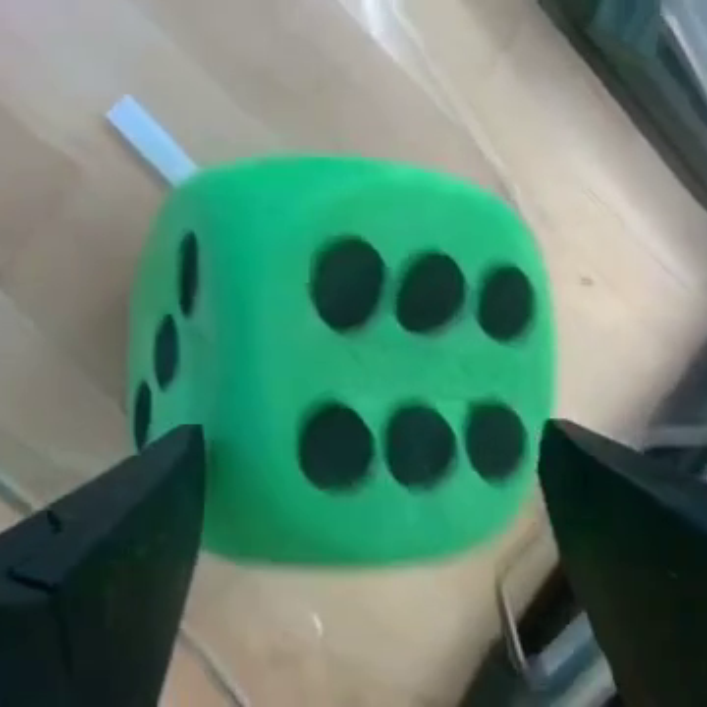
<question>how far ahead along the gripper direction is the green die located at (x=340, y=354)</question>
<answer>1.3 cm</answer>
